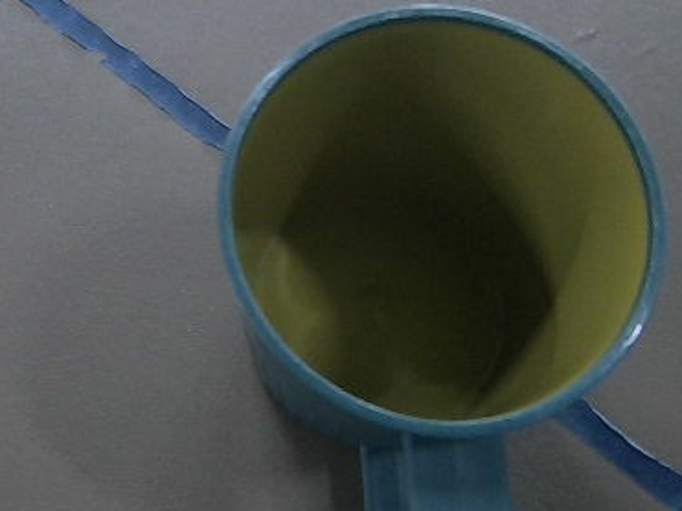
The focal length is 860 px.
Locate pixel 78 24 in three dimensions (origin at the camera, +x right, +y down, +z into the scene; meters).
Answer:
(-0.086, -0.075, 0.271)

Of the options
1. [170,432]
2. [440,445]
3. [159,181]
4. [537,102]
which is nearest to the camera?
[440,445]

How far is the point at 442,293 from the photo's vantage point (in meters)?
0.25

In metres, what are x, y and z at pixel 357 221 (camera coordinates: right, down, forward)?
(0.005, -0.010, 0.254)

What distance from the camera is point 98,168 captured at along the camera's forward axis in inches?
10.11

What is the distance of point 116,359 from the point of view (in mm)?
240

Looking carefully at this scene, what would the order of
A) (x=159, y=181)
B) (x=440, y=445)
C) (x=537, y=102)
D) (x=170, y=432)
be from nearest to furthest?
1. (x=440, y=445)
2. (x=537, y=102)
3. (x=170, y=432)
4. (x=159, y=181)

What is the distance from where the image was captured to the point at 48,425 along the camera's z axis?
233mm

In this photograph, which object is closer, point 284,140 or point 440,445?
point 440,445

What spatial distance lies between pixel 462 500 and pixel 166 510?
103 millimetres

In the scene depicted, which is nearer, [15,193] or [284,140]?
[284,140]

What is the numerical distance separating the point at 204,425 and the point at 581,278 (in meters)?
0.11

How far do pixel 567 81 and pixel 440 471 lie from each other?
0.263 feet

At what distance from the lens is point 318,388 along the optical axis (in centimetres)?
14.9

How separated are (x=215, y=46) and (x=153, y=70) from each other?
2.2cm

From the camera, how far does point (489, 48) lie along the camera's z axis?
0.587 ft

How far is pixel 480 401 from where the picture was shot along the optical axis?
24.0cm

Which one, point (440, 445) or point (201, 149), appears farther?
point (201, 149)

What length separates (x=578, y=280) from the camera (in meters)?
0.20

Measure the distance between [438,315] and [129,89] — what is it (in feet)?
0.39

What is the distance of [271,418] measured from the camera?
9.42 inches

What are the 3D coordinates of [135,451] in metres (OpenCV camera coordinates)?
(-0.056, 0.053, 0.233)

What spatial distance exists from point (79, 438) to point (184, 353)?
36 mm
